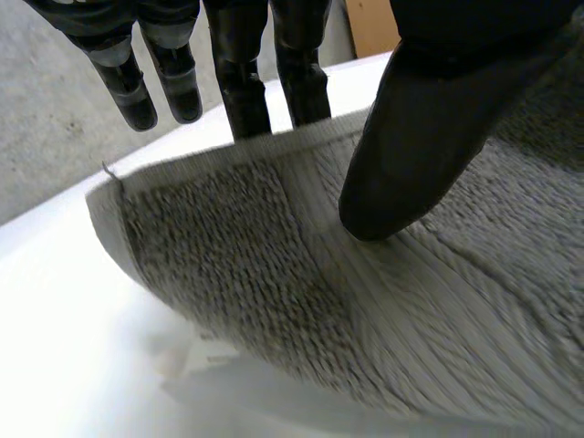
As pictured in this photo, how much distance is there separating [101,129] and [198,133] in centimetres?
15.4

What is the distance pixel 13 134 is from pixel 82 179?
0.102 m

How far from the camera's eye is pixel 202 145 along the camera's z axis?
0.496 meters

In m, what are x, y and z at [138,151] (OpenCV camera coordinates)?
(-0.260, -0.118, 0.600)

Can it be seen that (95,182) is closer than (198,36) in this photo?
Yes

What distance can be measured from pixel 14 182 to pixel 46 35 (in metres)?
0.215

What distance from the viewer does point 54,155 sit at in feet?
1.689

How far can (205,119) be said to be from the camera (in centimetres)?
66.4

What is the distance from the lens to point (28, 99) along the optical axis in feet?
1.601

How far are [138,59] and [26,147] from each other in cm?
23.8

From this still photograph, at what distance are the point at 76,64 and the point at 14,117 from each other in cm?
12.3

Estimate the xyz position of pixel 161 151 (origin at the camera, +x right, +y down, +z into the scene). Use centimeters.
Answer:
(-19.8, -10.6, 54.1)

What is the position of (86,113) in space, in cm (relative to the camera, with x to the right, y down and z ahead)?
(-31.9, -16.8, 54.9)

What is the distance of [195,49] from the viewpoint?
71.0 cm

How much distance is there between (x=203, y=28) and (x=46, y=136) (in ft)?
1.269

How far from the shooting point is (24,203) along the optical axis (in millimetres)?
486

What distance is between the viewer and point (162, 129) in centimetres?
65.7

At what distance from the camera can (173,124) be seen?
67.2 cm

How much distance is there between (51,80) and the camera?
0.508 meters

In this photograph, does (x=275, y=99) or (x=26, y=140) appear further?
(x=275, y=99)
